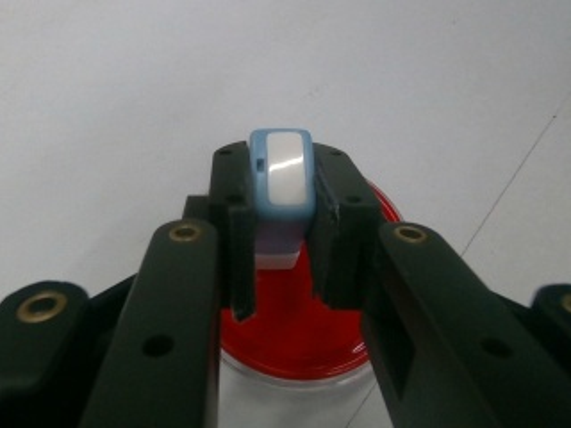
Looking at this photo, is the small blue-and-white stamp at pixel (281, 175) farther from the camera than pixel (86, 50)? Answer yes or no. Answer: No
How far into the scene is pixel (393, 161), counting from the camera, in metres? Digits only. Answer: 0.161
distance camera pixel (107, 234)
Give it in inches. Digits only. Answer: 5.5
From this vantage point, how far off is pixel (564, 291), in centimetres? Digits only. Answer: 6.5
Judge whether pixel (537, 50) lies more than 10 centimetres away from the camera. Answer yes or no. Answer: Yes
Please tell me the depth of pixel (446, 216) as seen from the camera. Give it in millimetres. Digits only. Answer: 153
